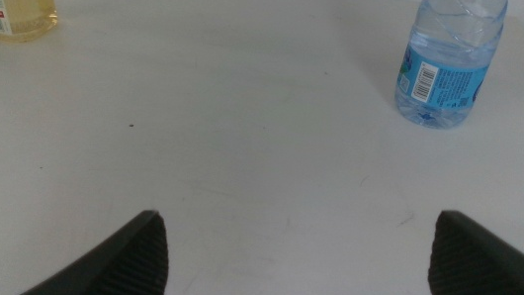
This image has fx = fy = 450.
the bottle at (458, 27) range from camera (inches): 12.7
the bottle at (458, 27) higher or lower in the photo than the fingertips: higher
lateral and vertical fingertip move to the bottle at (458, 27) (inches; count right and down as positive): [4.8, -0.8]
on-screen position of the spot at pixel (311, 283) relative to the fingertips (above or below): below
